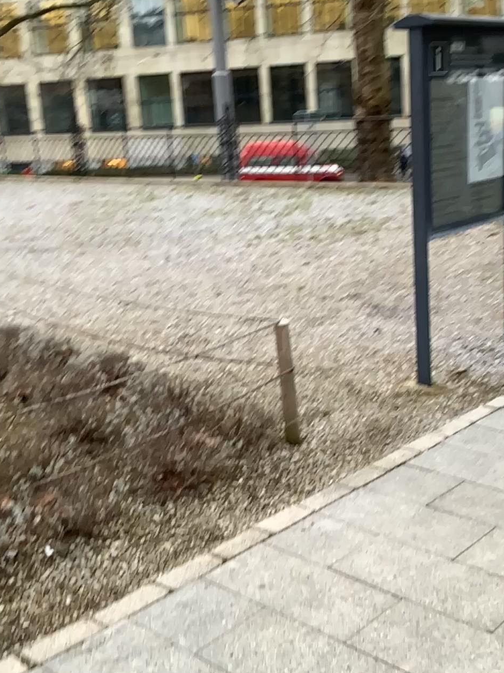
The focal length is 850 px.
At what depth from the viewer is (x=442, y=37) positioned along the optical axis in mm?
4596

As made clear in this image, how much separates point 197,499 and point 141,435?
39cm

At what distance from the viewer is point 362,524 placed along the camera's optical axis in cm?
313

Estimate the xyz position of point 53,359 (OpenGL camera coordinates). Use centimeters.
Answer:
(-103, -12, -451)

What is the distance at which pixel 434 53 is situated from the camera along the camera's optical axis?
15.2 feet

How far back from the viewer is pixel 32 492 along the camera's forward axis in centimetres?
326

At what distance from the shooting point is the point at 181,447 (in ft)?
11.9

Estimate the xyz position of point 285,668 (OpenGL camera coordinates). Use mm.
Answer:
(92, -890, -2330)

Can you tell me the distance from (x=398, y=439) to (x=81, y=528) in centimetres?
152

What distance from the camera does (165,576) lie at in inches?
113

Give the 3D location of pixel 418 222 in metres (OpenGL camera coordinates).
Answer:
(0.91, 0.62, -4.59)

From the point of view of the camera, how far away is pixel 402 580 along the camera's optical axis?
8.95 feet

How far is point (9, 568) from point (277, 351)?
1646 mm

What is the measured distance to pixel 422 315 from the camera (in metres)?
4.62

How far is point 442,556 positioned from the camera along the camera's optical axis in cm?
286
